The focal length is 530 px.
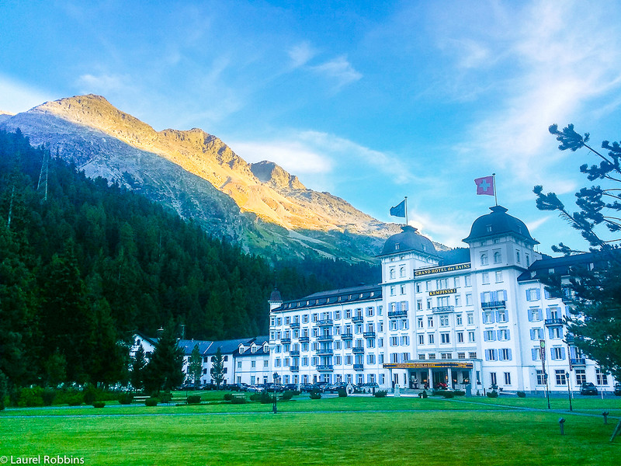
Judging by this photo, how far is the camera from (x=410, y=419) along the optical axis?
108ft

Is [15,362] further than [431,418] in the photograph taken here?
Yes

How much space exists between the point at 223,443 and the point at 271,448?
261 cm

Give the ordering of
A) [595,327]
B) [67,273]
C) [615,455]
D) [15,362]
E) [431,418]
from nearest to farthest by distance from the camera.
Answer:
[615,455] → [431,418] → [595,327] → [15,362] → [67,273]

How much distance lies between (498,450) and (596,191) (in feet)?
39.6

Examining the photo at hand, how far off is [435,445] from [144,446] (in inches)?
414

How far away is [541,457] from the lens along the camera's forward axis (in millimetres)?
16406

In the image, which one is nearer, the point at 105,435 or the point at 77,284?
the point at 105,435

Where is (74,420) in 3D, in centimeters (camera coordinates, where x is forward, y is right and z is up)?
(3212, -1426, -1135)

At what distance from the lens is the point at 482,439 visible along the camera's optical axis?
848 inches

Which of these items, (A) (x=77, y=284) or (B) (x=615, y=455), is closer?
(B) (x=615, y=455)

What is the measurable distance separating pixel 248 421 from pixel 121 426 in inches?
291

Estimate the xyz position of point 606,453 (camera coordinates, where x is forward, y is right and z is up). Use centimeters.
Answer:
(1734, 968, -722)

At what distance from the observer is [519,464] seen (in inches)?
594

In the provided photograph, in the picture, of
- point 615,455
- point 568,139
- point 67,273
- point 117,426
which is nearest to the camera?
point 615,455

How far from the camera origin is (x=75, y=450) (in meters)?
17.3

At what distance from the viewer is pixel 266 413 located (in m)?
38.8

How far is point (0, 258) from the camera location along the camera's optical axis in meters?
56.8

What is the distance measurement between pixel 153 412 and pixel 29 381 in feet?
110

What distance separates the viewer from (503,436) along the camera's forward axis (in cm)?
2256

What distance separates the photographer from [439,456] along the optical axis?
16719mm

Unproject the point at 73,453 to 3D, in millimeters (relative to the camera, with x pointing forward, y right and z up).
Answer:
(16562, -7399, -6891)

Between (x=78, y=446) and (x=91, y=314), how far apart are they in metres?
65.0
